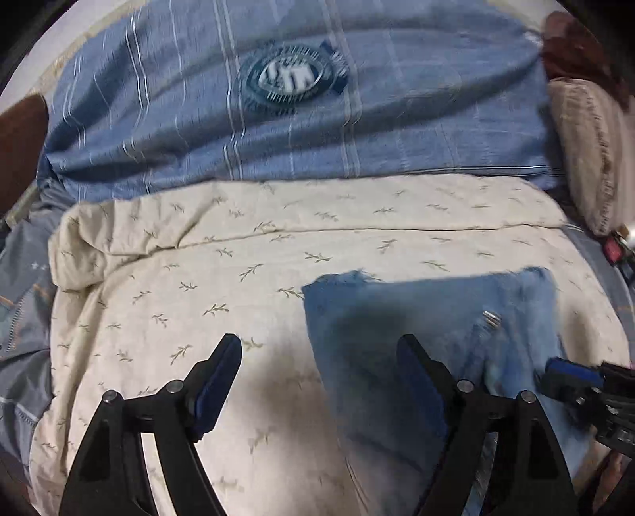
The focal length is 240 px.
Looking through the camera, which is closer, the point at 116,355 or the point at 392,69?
the point at 116,355

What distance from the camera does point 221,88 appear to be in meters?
0.252

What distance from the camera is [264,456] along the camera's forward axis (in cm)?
13.3

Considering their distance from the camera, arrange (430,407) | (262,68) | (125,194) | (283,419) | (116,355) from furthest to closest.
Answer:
(125,194)
(262,68)
(116,355)
(283,419)
(430,407)

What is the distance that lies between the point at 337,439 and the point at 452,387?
10.6 centimetres

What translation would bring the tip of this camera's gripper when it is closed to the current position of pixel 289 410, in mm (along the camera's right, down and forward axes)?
(-19, 63, 24)

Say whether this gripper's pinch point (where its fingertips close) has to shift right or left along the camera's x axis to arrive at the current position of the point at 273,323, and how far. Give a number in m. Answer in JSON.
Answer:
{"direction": "left", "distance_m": 0.036}

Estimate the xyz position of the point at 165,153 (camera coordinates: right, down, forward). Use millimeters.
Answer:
(-222, -177, 276)

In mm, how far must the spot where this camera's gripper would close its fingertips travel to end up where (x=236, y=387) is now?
89

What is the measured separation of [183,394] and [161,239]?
0.274 m

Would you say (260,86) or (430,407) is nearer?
(430,407)

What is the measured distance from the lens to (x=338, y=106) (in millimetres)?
272

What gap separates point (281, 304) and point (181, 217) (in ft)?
0.669

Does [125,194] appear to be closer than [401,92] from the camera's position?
No

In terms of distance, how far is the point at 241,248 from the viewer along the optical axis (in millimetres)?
266

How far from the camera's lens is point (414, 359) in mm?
92

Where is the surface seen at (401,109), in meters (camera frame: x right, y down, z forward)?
(0.121, -0.233, 0.275)

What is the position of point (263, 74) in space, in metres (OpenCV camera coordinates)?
(-0.074, -0.277, 0.251)

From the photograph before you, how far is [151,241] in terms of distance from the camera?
0.271 meters

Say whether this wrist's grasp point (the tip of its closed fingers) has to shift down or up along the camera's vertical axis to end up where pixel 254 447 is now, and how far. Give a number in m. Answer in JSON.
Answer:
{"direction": "down", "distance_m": 0.089}

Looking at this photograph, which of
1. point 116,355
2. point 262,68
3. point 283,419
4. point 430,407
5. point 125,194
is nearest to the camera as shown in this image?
point 430,407

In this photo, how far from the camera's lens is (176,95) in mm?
251

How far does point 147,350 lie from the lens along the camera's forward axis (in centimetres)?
18.8

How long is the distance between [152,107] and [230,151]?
17.2 cm

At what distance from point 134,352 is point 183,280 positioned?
0.324 ft

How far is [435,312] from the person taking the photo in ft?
0.467

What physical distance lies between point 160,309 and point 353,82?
379mm
